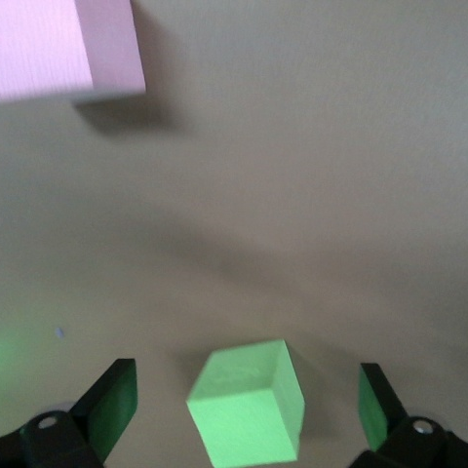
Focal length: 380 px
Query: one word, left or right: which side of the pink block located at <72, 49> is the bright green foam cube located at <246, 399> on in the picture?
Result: right
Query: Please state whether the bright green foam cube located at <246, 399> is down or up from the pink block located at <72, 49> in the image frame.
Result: down
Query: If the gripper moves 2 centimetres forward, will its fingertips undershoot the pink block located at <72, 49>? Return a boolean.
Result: true
